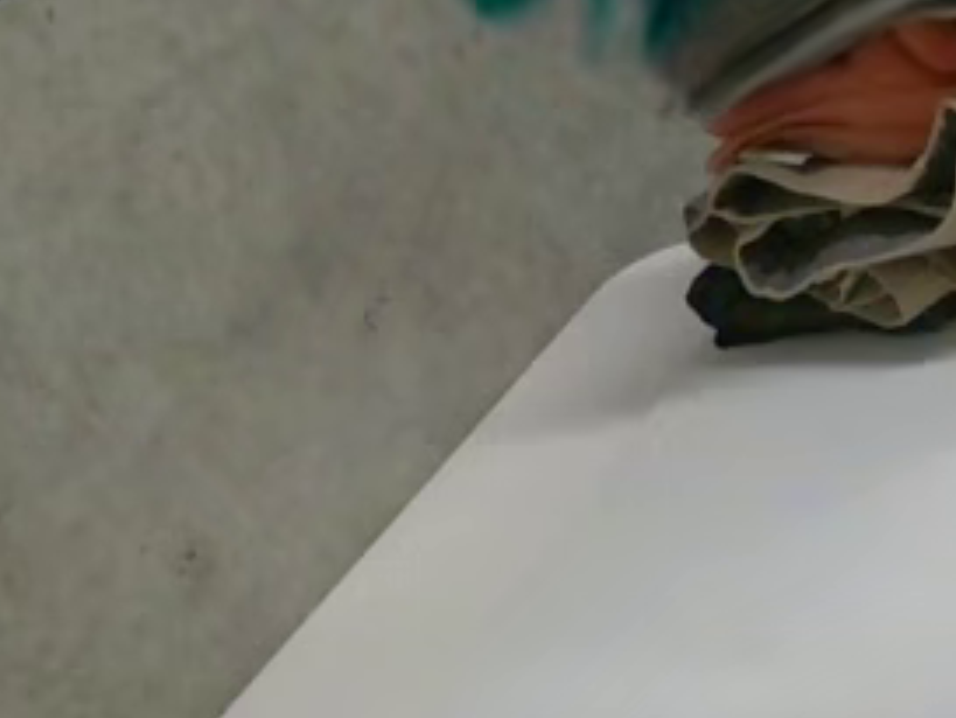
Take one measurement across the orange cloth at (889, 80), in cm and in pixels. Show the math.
Actual span ≈ 6.2 cm
Opposite edges: (876, 36), (914, 159)
Span in pixels = √((914 − 876)² + (159 − 36)²) = 129 px
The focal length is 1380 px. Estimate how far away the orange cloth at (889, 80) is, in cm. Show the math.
Depth = focal length × actual span / span in pixels = 1380 × 6.2 / 129 = 66.3 cm
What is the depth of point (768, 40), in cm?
67.2
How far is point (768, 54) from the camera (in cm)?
67.0
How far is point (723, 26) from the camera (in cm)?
68.0
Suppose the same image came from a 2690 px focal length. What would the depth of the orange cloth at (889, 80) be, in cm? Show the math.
Depth = focal length × actual span / span in pixels = 2690 × 6.2 / 129 = 129.3 cm
